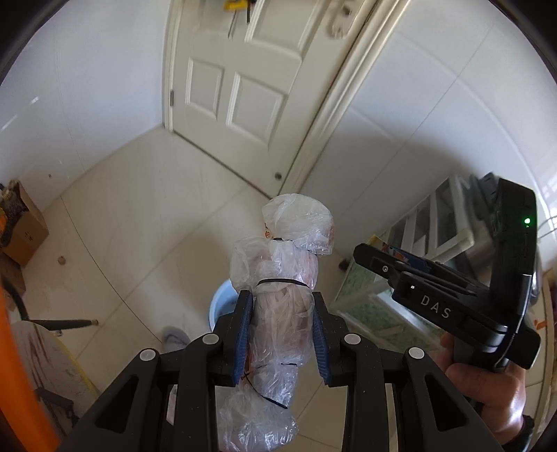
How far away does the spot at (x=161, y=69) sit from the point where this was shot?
71.8 centimeters
